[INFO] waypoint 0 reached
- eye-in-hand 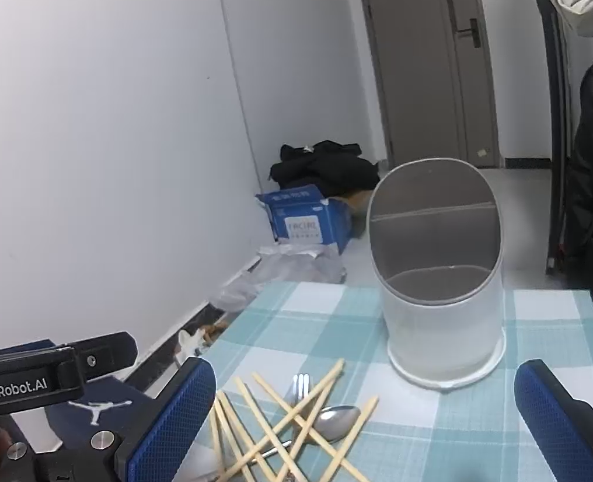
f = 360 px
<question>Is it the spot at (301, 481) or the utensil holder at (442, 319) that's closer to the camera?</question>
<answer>spot at (301, 481)</answer>
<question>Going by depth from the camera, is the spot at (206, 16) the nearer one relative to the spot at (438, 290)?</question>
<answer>no</answer>
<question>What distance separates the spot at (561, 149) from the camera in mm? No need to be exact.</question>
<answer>828</answer>
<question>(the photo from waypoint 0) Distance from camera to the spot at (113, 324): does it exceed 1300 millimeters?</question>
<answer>no</answer>
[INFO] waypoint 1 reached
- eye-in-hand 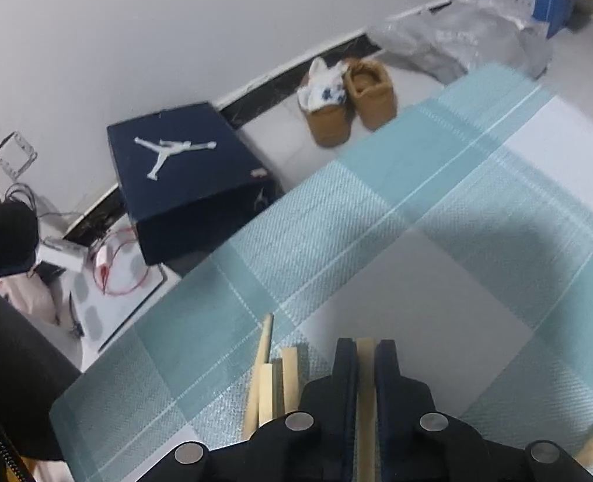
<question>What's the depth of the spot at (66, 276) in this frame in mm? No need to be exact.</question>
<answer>802</answer>
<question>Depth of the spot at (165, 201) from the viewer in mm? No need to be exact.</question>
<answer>520</answer>
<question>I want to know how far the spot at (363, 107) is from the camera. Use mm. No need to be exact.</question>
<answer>704</answer>
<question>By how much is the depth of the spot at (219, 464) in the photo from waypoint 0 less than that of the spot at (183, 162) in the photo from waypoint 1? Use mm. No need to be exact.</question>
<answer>345</answer>
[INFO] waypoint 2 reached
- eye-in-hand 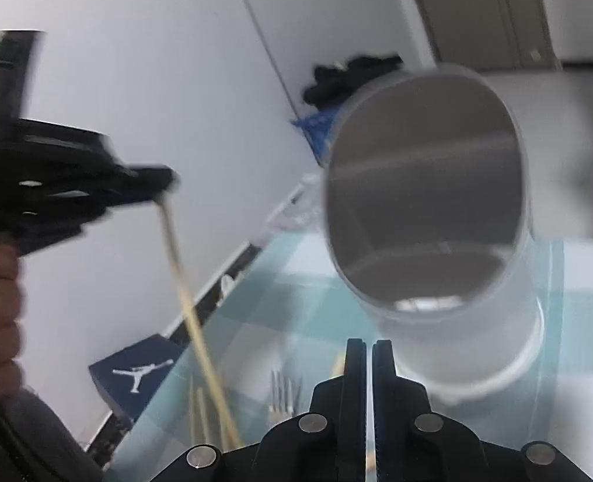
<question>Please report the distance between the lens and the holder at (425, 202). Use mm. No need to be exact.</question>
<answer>192</answer>
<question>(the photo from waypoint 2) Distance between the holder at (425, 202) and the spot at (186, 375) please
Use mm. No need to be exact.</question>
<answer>276</answer>
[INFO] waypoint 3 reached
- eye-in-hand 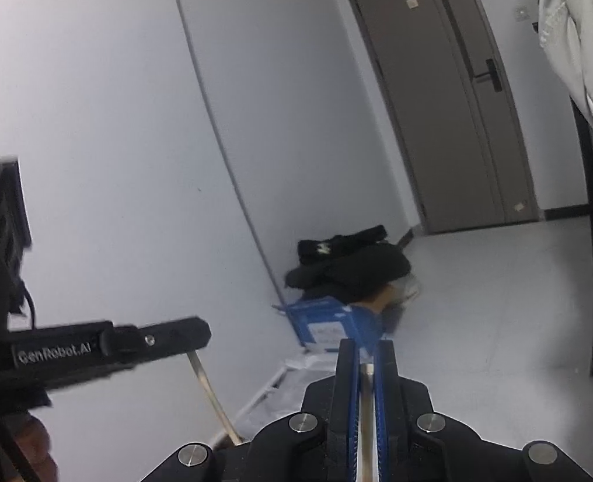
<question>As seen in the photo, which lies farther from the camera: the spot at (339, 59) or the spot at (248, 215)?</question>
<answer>spot at (339, 59)</answer>
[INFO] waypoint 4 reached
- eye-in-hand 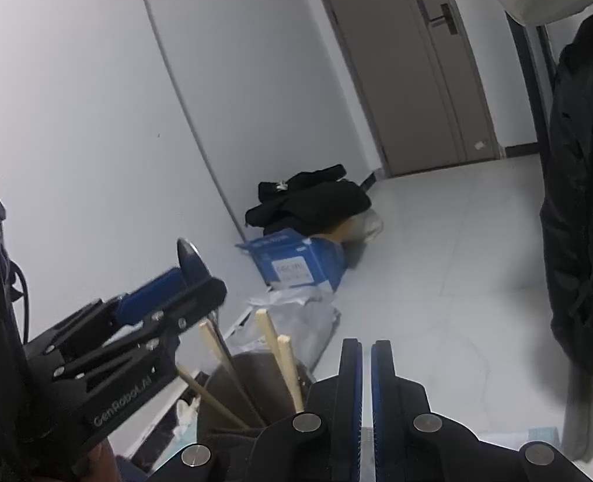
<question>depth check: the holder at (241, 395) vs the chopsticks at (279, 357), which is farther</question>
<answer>holder</answer>
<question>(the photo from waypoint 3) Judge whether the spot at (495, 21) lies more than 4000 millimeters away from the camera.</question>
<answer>no</answer>
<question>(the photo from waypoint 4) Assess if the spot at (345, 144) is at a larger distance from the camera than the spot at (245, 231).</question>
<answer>yes</answer>
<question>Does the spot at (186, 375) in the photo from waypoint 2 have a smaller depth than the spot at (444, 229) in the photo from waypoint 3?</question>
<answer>yes</answer>
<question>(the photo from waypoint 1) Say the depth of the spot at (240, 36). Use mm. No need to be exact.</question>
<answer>711</answer>
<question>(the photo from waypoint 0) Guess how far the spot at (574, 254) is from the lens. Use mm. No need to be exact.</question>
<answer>500</answer>
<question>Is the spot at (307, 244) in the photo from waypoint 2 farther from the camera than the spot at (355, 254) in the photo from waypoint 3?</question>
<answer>no</answer>
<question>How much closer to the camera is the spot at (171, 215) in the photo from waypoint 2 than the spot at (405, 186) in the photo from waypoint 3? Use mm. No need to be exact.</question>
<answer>1404</answer>
